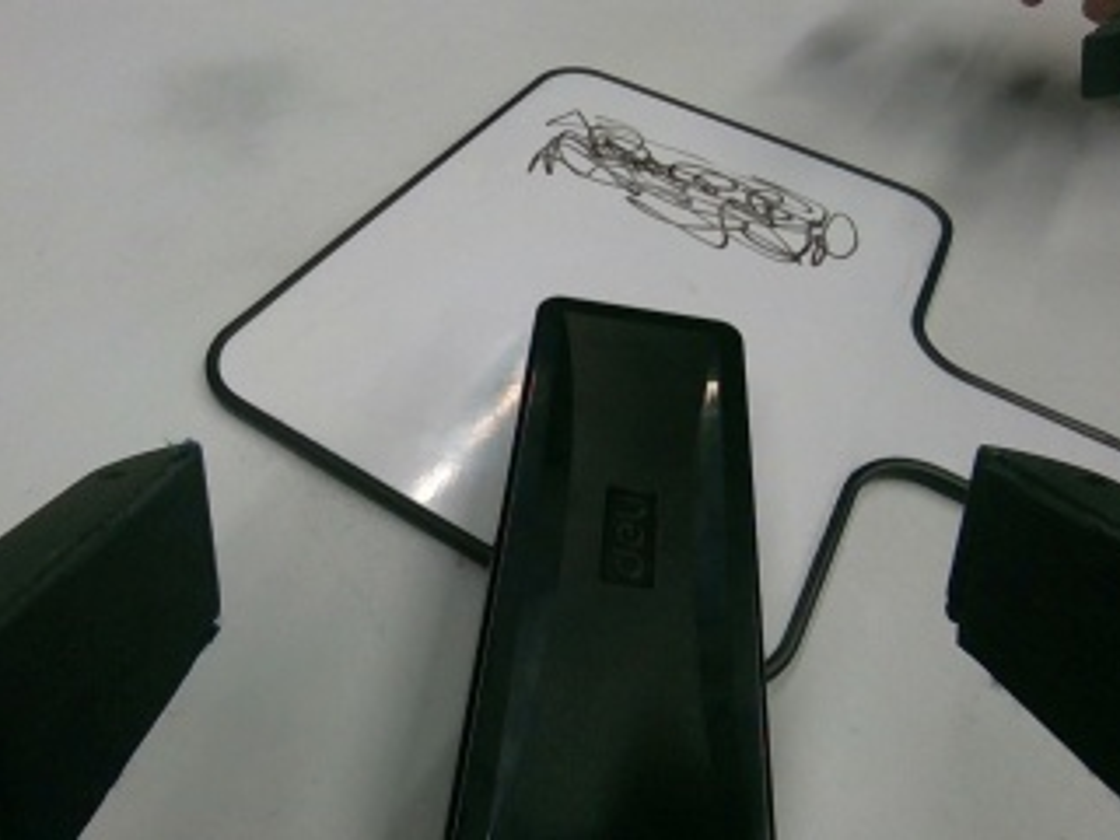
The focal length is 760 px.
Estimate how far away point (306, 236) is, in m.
0.238
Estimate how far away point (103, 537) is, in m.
0.069
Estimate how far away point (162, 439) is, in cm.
18.7
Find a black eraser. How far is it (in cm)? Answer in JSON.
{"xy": [621, 561], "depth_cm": 14.0}
